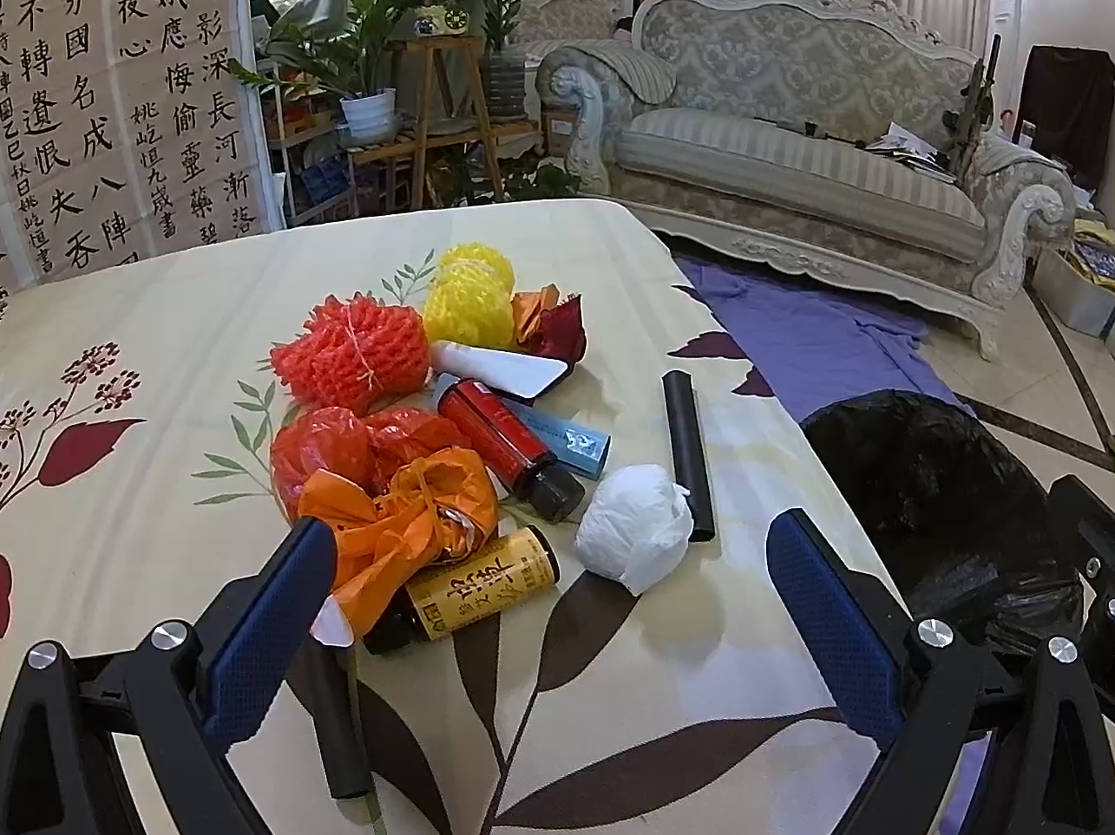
Locate a dark cap and estimate the distance from the camera (inches). (Use null if it's out of view.)
Answer: (555, 493), 7.9 inches
distance camera the long black tube at pixel (687, 454)
(Use null if it's out of view.)
Answer: Maybe 8.9 inches.
how far away is the orange plastic bag at pixel (403, 519) from the camera in this shot
(Use null if it's out of view.)
Answer: Maybe 6.2 inches.
Is a crumpled white paper ball in the frame? Reply YES or NO.
Answer: YES.
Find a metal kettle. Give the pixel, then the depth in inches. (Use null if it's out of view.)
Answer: null
